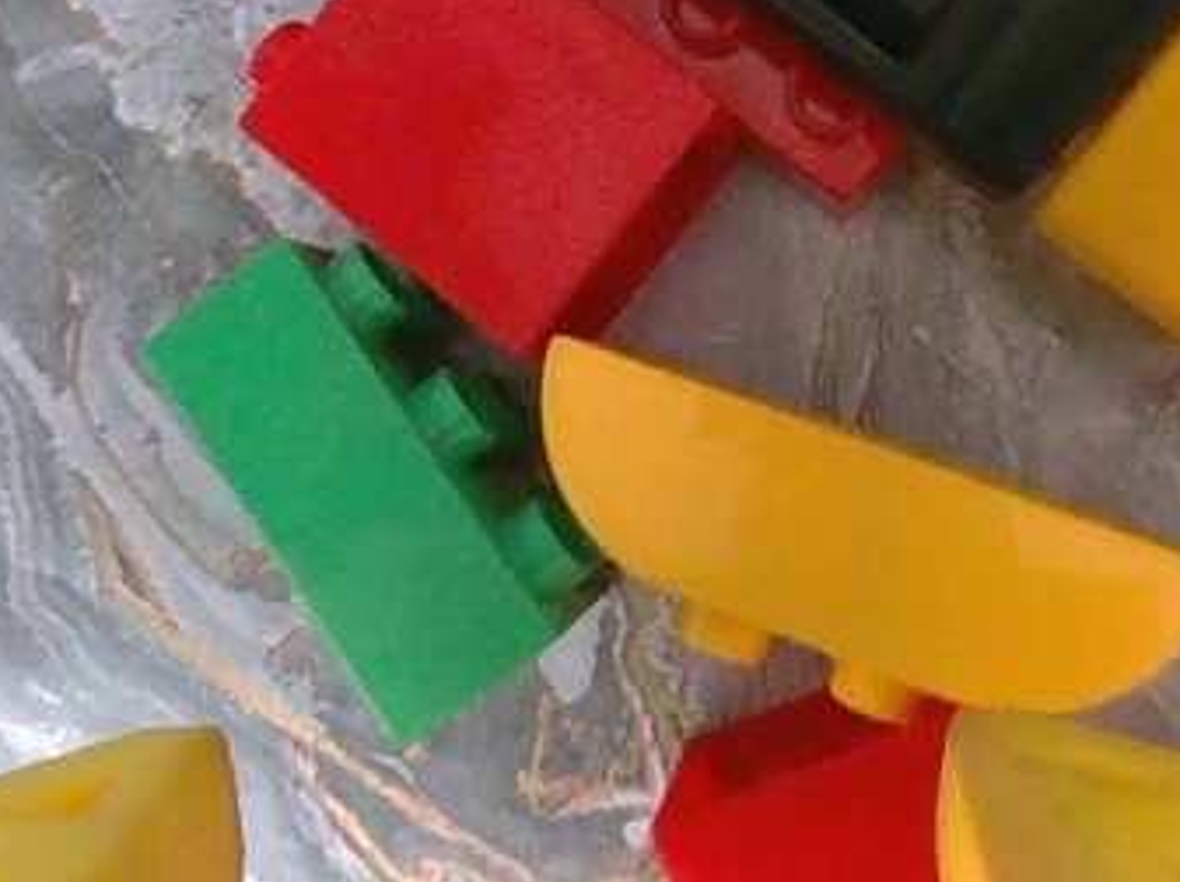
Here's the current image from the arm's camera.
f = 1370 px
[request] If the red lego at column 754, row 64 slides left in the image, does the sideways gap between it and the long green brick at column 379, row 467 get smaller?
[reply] Yes.
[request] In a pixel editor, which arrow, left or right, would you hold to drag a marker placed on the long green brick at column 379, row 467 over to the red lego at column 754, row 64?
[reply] Right.
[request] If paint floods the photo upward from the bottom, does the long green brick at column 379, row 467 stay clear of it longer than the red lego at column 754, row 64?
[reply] No.
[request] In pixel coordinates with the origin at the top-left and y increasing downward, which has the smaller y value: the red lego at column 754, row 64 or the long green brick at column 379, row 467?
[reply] The red lego.
